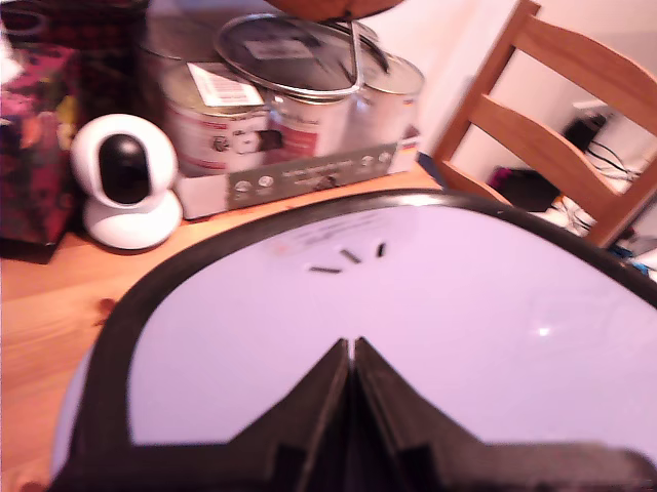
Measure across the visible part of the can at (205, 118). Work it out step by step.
Real size ~ 9.4 cm
Edge pixels: (164, 121), (267, 116)
Size in the image = sqrt((267 - 164)**2 + (121 - 116)**2) = 103 px
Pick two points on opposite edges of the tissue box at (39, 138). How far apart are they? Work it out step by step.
Real size ~ 15.8 cm
Edge pixels: (39, 45), (39, 243)
Size in the image = 243 - 45 = 198 px
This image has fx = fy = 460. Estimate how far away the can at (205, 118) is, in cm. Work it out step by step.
Depth = focal length * real size / size in the image = 460 * 9.4 / 103 = 42.0 cm
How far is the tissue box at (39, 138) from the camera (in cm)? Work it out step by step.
Depth = focal length * real size / size in the image = 460 * 15.8 / 198 = 36.7 cm
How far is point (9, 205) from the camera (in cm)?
36.0
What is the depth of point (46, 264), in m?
0.40
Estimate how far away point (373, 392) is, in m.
0.10
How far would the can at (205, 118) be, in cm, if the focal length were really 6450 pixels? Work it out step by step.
Depth = focal length * real size / size in the image = 6450 * 9.4 / 103 = 588.6 cm
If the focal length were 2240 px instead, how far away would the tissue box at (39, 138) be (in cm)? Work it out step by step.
Depth = focal length * real size / size in the image = 2240 * 15.8 / 198 = 178.7 cm
